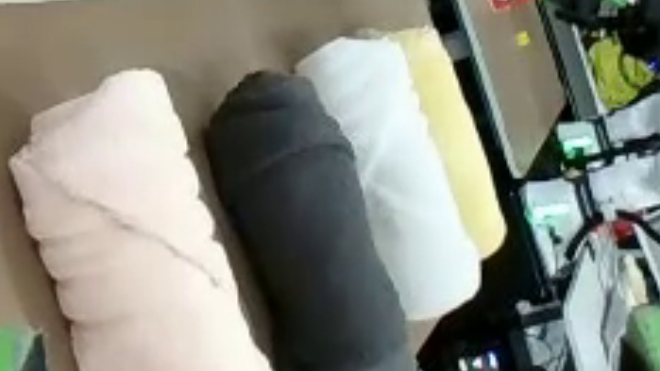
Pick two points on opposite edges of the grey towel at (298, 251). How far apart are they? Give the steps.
Actual size ≈ 6.7 cm
Endpoints: (254, 267), (367, 229)
Apparent size = sqrt((367 - 254)^2 + (267 - 229)^2) = 119 px
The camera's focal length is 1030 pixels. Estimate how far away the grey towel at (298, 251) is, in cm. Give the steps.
Distance from the camera = focal length * actual size / apparent size = 1030 * 6.7 / 119 = 58.0 cm
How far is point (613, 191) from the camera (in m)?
2.17
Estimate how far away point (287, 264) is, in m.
0.56
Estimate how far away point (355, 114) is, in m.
0.72
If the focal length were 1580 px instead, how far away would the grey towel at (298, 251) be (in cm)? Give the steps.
Distance from the camera = focal length * actual size / apparent size = 1580 * 6.7 / 119 = 89.0 cm
